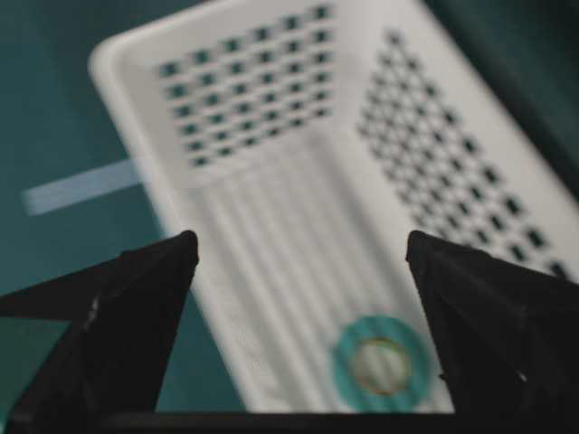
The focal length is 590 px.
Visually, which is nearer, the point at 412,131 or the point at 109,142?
the point at 412,131

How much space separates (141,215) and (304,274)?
0.103 m

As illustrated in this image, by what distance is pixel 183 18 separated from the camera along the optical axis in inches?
9.77

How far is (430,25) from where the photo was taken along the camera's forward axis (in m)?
0.241

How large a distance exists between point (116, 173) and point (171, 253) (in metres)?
0.242

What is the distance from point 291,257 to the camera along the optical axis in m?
0.337

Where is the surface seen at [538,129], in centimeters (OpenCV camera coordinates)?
(15.2, -5.8, 35.4)

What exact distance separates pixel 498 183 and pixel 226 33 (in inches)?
5.35

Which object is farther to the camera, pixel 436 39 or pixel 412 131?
pixel 412 131

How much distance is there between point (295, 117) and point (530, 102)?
0.143 meters

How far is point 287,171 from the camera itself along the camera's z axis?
35.8cm

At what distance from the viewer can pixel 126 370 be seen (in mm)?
121

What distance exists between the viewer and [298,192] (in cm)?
35.3

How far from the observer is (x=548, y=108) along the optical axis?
34.7 centimetres

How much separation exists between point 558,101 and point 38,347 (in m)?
0.338

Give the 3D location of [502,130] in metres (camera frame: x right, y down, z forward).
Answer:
(0.083, -0.036, 0.225)

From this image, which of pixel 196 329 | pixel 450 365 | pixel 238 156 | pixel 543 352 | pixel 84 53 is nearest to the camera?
pixel 543 352

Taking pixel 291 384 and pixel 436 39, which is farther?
pixel 291 384

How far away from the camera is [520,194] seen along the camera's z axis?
232 mm

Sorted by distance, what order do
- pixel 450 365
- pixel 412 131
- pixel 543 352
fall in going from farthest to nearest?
pixel 412 131
pixel 450 365
pixel 543 352

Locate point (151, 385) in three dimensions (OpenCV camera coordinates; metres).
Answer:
(-0.029, 0.034, 0.126)

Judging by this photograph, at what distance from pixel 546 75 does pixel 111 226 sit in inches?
10.73

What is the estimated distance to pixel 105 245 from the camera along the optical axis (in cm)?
34.1
